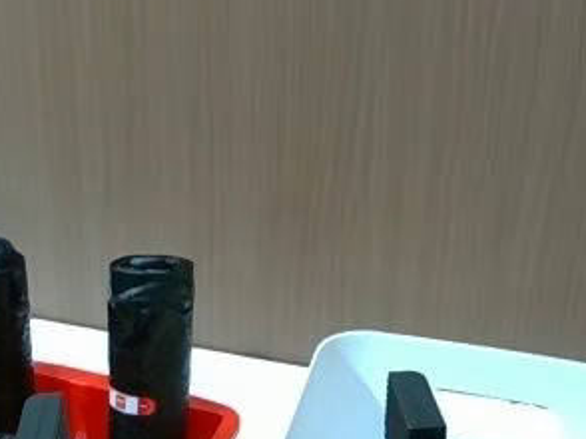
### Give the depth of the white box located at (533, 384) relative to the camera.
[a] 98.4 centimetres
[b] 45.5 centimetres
b

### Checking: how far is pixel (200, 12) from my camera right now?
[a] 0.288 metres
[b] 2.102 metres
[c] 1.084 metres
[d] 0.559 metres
d

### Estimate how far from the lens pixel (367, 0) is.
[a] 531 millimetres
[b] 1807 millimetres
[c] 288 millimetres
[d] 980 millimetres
a

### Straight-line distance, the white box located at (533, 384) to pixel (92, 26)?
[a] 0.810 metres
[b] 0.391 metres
b

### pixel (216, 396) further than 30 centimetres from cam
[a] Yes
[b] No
a

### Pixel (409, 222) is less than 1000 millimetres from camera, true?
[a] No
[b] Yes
b

